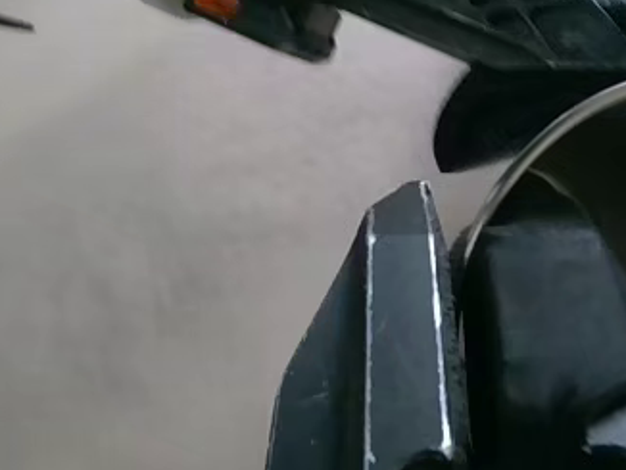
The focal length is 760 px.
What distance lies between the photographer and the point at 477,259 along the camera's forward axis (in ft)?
0.242

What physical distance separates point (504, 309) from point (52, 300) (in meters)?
0.254

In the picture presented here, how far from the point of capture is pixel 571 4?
14.1cm

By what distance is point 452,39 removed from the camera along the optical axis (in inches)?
5.96

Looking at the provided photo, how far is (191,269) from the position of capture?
276 mm

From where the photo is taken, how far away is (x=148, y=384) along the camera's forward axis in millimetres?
250

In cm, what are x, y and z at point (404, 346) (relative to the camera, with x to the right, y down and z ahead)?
(0.8, 0.9, 6.3)

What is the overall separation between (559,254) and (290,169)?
22.0cm

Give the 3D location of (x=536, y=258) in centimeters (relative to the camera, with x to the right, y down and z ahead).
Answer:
(2.1, 0.2, 7.0)

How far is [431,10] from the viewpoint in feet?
0.490

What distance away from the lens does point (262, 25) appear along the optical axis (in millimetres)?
169

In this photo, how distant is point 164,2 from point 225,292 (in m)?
0.114

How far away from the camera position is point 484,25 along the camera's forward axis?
5.74 inches

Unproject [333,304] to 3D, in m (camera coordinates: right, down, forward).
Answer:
(0.002, 0.006, 0.071)

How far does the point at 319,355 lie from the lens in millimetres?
67
